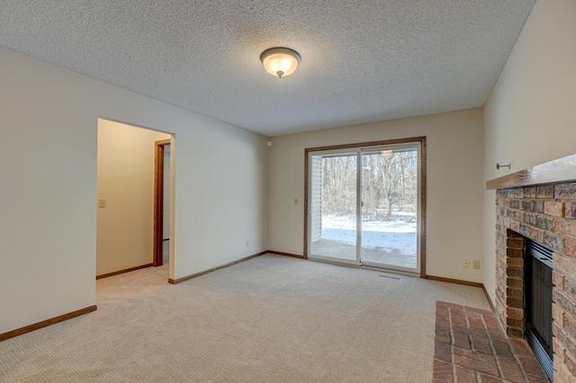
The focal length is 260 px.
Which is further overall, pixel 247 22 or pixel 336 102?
pixel 336 102

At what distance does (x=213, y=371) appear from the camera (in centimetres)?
183

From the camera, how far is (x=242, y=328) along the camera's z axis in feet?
7.91

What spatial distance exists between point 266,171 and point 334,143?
1.54 metres

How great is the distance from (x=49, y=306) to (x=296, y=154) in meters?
4.04

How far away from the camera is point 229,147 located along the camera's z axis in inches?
178

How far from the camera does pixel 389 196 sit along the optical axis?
169 inches

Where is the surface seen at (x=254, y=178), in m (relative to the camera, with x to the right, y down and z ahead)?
(-0.66, -0.25, 5.13)

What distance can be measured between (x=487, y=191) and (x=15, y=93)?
4.97m

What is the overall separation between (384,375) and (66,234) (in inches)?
120

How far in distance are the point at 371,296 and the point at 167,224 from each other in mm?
5036

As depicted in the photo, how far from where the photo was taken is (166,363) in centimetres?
191

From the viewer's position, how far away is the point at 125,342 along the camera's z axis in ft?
7.08

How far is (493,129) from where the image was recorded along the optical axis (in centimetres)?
293

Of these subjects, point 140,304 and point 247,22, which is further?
point 140,304

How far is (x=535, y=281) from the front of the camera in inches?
81.4

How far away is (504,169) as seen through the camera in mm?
2455

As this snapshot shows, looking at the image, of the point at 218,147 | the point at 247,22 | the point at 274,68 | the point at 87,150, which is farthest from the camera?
the point at 218,147

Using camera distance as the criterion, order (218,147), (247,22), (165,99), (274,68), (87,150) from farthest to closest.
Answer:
(218,147) → (165,99) → (87,150) → (274,68) → (247,22)

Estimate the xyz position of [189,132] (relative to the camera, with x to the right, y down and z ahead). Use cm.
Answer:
(-143, -86, 381)

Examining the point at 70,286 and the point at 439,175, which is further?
the point at 439,175

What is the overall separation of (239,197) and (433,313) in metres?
3.34

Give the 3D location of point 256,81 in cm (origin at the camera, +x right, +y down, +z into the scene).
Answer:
(-34, -118, 281)
